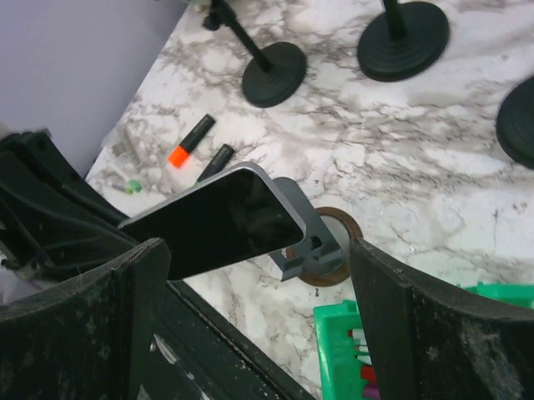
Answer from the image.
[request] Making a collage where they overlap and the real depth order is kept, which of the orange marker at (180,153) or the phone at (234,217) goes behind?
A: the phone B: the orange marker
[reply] B
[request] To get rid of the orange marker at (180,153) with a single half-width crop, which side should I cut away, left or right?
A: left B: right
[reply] A
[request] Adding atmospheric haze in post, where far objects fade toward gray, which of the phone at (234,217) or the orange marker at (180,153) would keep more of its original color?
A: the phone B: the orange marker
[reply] A
